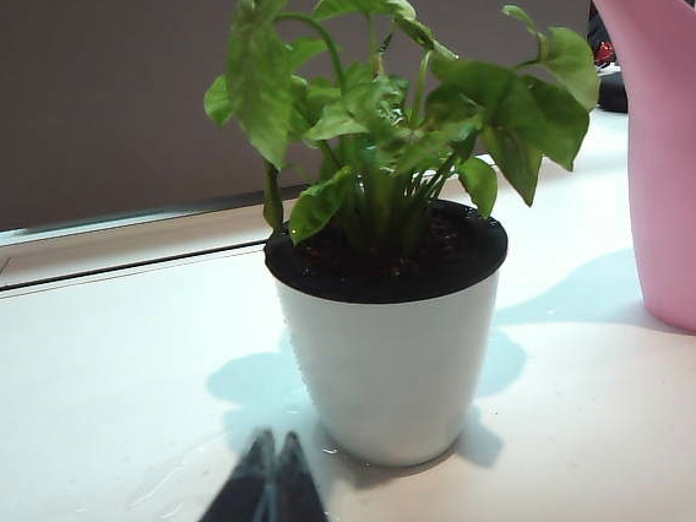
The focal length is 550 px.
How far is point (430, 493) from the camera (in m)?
0.304
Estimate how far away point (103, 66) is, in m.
0.633
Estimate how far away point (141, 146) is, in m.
0.680
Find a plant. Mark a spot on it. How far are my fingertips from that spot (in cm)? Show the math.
Where the fingertips would meet: at (277, 452), depth ≈ 9.5 cm
Plant: at (392, 142), depth ≈ 23.5 cm
Ahead = object depth - fingertip depth = 23.5 - 9.5 = 14.0 cm
Right of the fingertips ≈ 3.5 cm
Down from the fingertips ≈ -7.5 cm
Total distance = √(ahead² + right² + down²) = √(14.0² + 3.5² + (-7.5)²) = 16.3 cm
